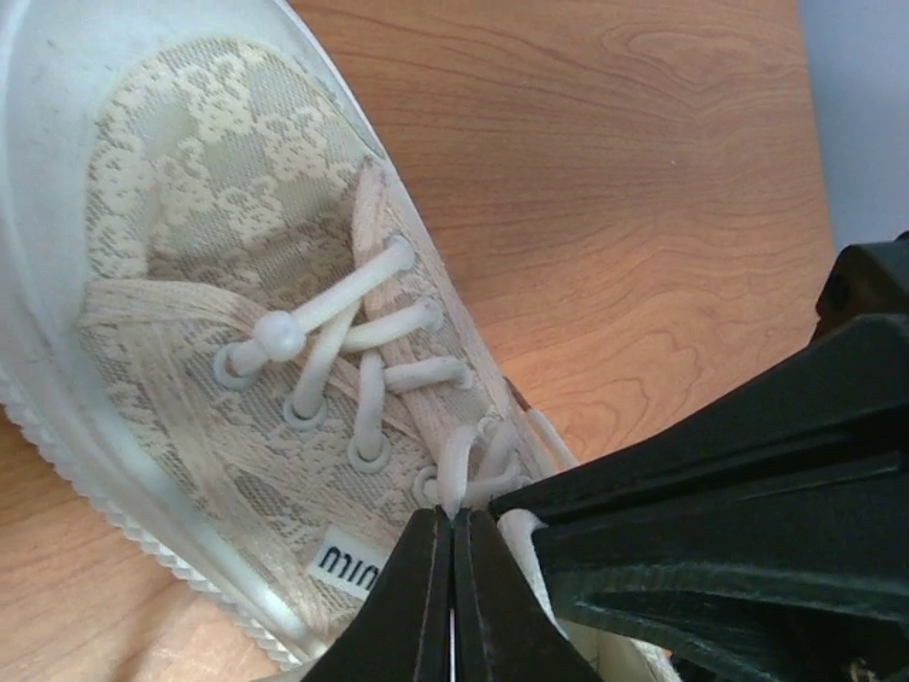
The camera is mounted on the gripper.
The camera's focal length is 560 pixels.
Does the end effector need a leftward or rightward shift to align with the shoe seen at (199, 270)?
It's left for the shoe seen at (199, 270).
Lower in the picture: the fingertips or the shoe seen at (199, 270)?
In the picture, the fingertips appear lower than the shoe seen at (199, 270).
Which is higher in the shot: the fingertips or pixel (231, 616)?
In the shot, the fingertips appear higher than pixel (231, 616).
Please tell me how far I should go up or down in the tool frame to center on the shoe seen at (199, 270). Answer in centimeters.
Move 3.6 cm up.
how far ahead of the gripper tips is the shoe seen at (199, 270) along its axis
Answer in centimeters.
Estimated 4.2 cm.
